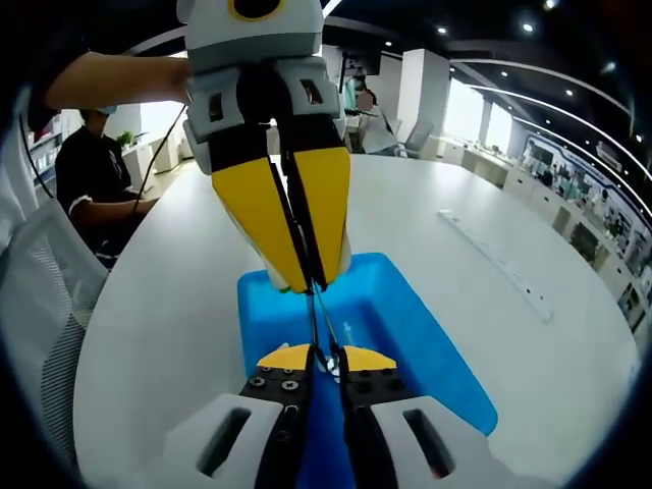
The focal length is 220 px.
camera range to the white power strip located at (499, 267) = 0.26 meters
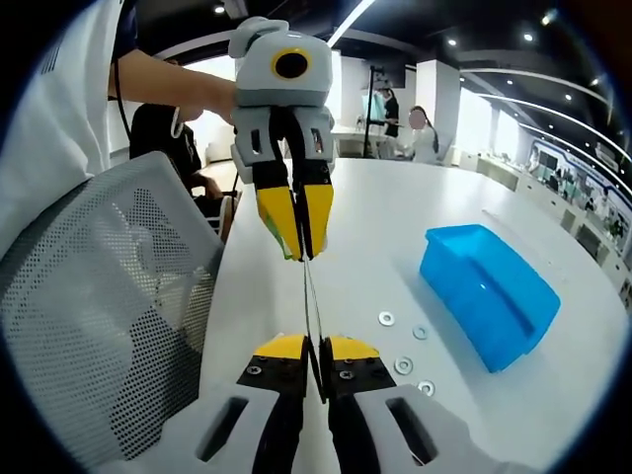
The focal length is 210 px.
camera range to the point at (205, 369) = 0.12 meters
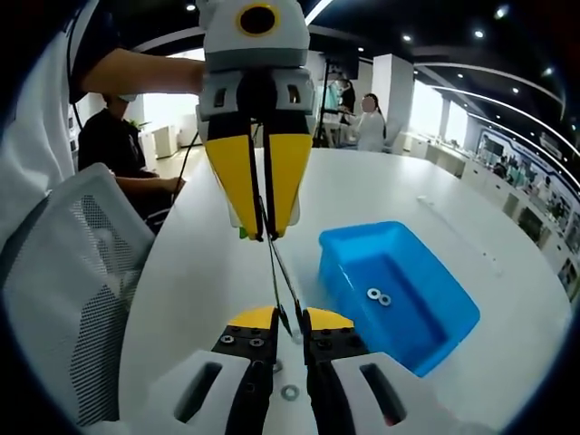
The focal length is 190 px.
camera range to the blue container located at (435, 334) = 0.14 meters
